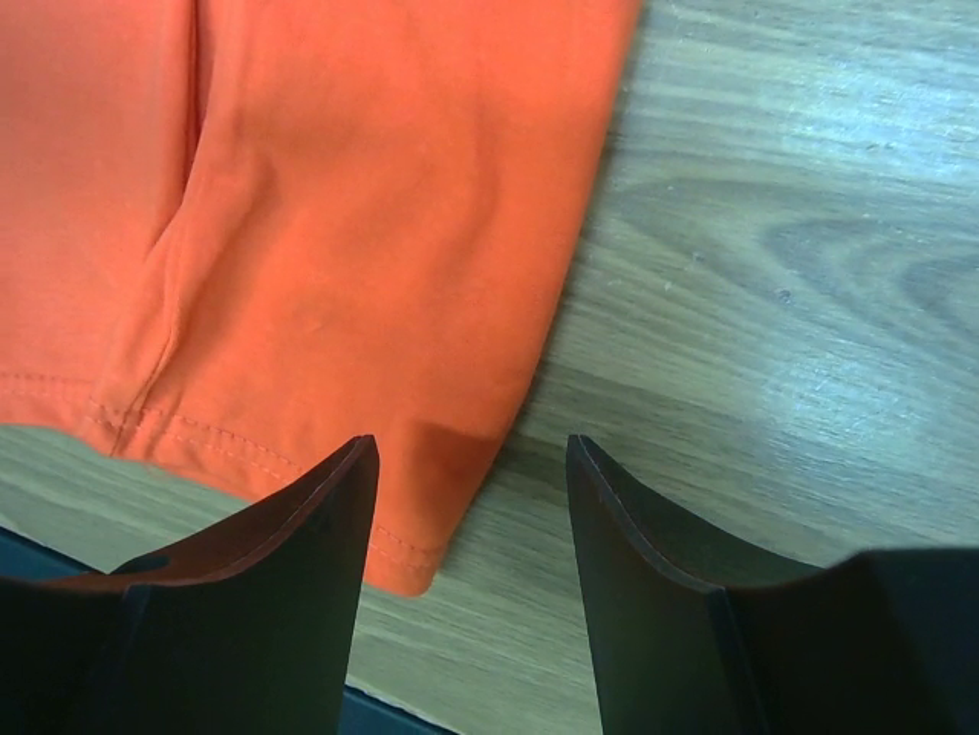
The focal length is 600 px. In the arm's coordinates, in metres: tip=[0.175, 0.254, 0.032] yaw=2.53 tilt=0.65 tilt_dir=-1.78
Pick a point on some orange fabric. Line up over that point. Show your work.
Orange fabric: at (291, 225)
Going straight down, the gripper lands at: (487, 428)
Error right in the image ~ -0.052 m
Error up in the image ~ 0.054 m
Image right, in the arm's axes = (cos(yaw), sin(yaw)) = (cos(2.53), sin(2.53)) = (-0.819, 0.574)
Image up, in the arm's axes = (-sin(yaw), cos(yaw)) = (-0.574, -0.819)
Move = error right * image right + error up * image up = -0.052 * (-0.819, 0.574) + 0.054 * (-0.574, -0.819) = (0.012, -0.074) m
Goal = tip + move = (0.175, 0.254) + (0.012, -0.074) = (0.187, 0.180) m
Length of the move = sqrt(0.012**2 + (-0.074)**2) = 0.075 m
Lined up before the move (within 0.02 m)? 0.075 >= 0.02, so no
